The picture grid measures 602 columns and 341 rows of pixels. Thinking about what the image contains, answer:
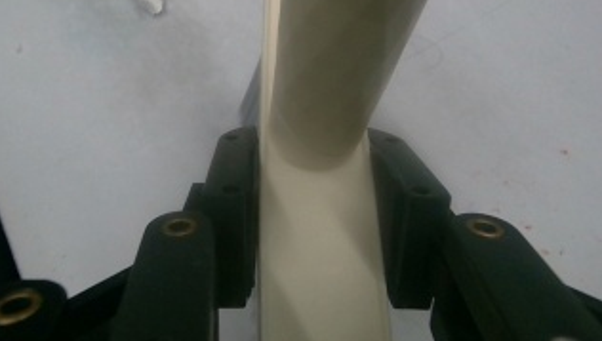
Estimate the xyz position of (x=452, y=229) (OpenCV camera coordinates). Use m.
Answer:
(0.026, 0.010, 0.074)

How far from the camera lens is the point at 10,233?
174mm

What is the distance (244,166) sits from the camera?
8.8 centimetres

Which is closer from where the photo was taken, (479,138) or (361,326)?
(361,326)

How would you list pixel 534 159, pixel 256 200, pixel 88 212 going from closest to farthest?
pixel 256 200, pixel 88 212, pixel 534 159

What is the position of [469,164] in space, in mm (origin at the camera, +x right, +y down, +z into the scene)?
(79, -3, 200)

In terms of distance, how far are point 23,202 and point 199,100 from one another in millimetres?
94

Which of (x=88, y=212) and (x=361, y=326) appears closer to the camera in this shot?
(x=361, y=326)

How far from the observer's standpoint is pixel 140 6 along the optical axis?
0.770 feet

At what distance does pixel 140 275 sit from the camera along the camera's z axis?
60 mm

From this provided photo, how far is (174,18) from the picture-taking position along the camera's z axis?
23.1cm

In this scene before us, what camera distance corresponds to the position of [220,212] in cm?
7.7

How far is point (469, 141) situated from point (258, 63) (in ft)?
0.368

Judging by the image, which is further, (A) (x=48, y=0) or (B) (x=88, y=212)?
(A) (x=48, y=0)

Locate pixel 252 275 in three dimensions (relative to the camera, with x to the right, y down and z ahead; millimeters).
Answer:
(-10, 20, 81)

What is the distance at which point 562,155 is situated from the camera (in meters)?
0.205

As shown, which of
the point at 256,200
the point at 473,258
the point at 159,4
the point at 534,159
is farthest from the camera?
the point at 159,4

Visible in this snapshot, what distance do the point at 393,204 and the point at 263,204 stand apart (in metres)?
0.027

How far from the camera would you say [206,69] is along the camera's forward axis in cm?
21.7

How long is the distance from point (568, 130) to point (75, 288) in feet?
0.783

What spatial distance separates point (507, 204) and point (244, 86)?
137mm

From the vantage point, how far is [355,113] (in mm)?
90

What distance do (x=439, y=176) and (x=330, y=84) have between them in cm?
13.0
